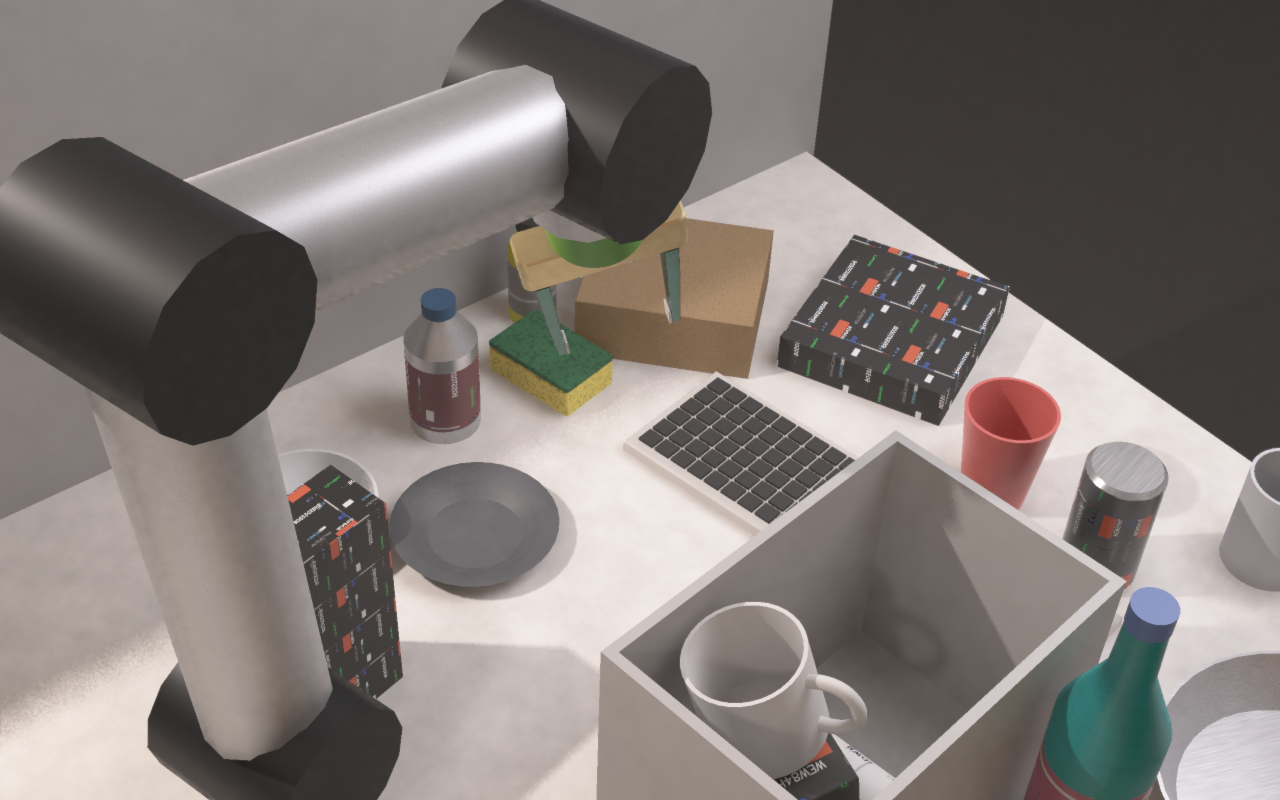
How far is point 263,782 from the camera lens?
102.9 cm

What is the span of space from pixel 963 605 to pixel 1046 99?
2.081 meters

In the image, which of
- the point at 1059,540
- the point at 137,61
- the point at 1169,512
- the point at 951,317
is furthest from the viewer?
the point at 951,317

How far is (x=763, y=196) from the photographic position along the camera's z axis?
6.023ft

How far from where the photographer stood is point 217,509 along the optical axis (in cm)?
87.3

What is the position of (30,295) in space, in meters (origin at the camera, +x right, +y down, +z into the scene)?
(-0.275, -0.047, 0.776)

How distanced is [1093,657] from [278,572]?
0.585m

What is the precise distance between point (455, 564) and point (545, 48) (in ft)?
1.947

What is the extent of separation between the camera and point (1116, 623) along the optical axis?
1404 mm

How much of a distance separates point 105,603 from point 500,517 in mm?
331

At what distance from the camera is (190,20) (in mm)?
1303

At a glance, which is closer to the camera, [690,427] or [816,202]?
[690,427]

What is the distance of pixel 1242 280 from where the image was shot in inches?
110.40

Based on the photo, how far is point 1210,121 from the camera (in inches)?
123.71

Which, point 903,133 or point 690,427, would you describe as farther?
point 903,133

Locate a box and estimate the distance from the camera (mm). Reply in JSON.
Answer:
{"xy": [893, 328], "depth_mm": 1623}

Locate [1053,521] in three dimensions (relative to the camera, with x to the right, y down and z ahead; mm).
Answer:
(361, 106, 1502)

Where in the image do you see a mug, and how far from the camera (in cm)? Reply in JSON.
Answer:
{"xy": [755, 668], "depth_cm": 120.4}

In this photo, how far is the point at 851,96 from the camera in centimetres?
316.2
